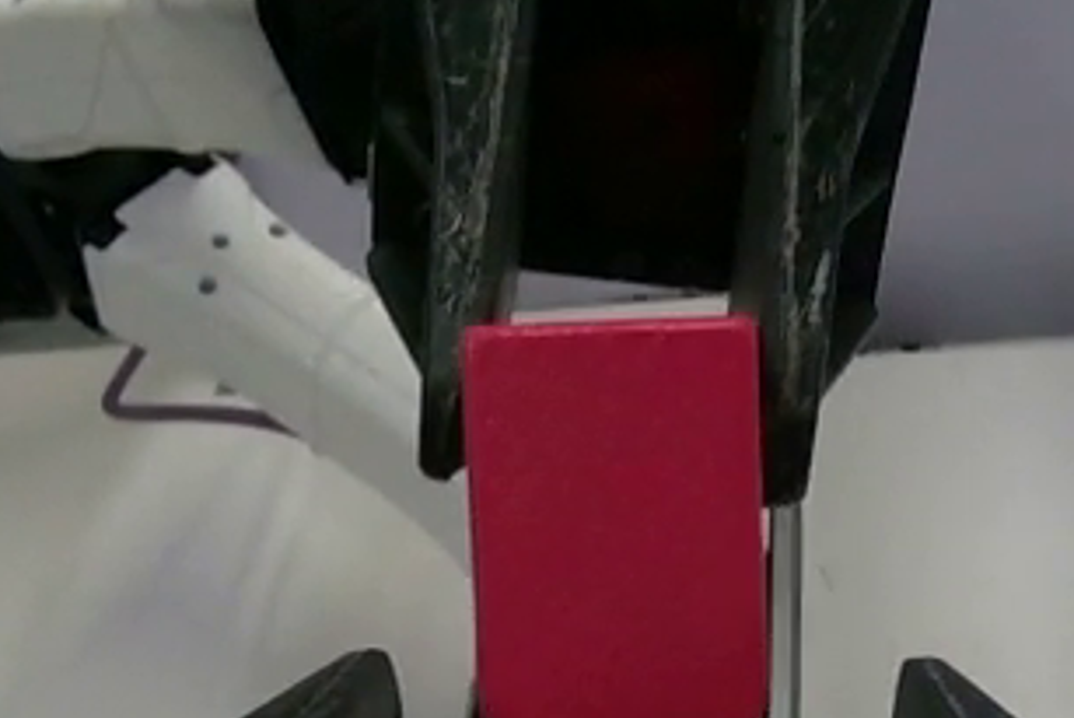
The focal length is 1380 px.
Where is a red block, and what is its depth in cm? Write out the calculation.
Pixel: (617, 523)
Opposite edges: (468, 531), (766, 520)
Span in pixels = √((766 − 468)² + (531 − 520)²) = 298 px
Actual span ≈ 3.1 cm
Distance = focal length × actual span / span in pixels = 1380 × 3.1 / 298 = 14.4 cm
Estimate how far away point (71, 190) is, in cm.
47.7
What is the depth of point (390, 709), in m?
0.151
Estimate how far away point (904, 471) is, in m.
0.670
